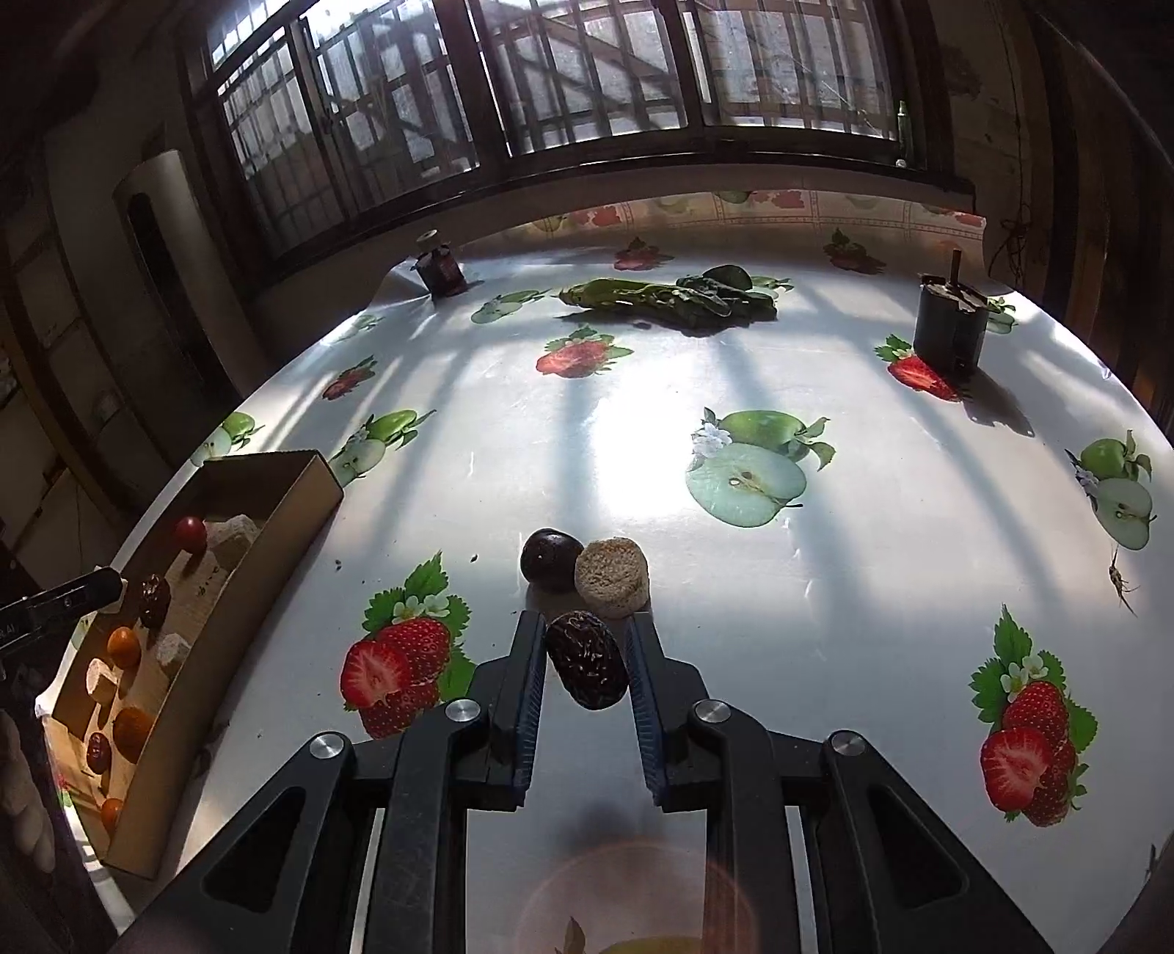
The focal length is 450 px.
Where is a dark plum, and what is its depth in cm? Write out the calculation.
Position in the image: (550, 560)
Edge pixels: (544, 591), (556, 530)
Size in the image = √((556 − 544)² + (591 − 530)²) = 62 px
Real size ≈ 2.6 cm
Distance from the camera = focal length × real size ÷ size in the image = 450 × 2.6 ÷ 62 = 18.9 cm
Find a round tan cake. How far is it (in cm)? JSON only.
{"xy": [613, 577], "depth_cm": 16.4}
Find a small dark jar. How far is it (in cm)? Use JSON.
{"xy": [440, 268], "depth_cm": 56.5}
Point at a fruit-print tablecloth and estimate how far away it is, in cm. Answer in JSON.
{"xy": [587, 412], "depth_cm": 27.7}
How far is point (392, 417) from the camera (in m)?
0.337
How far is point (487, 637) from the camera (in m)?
0.179
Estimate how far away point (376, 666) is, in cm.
17.7
